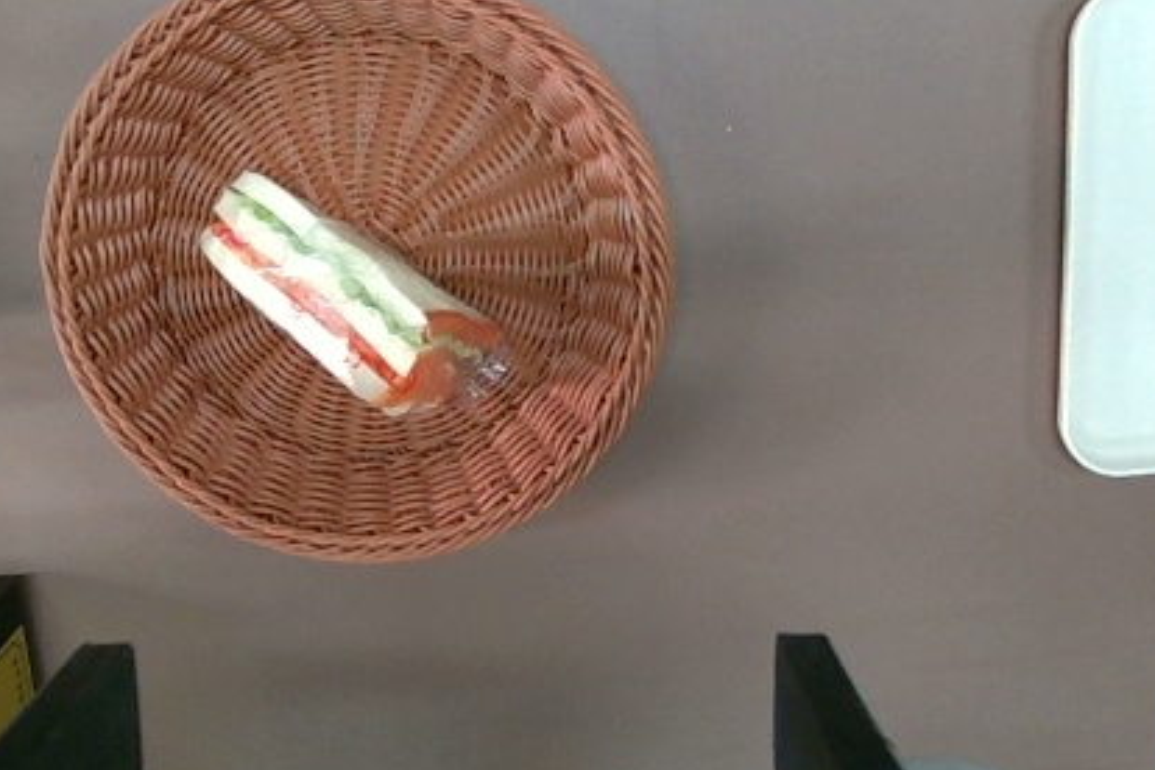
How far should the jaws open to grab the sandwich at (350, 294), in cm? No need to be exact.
5 cm or so.
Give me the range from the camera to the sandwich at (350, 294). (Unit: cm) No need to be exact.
I'd say 46 cm.
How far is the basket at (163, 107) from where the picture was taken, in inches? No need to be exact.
It's roughly 20 in from the lens.
